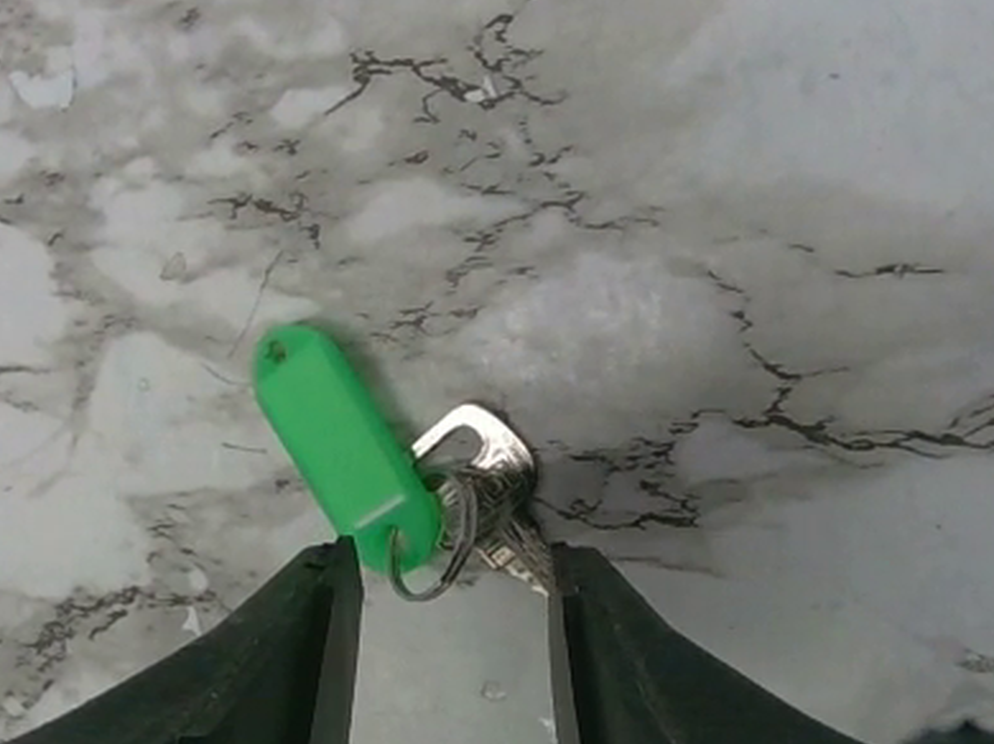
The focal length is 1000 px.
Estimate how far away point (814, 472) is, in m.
0.151
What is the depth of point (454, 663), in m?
0.181
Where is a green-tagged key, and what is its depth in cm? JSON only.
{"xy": [360, 472], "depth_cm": 17.6}
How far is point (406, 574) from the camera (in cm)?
18.1
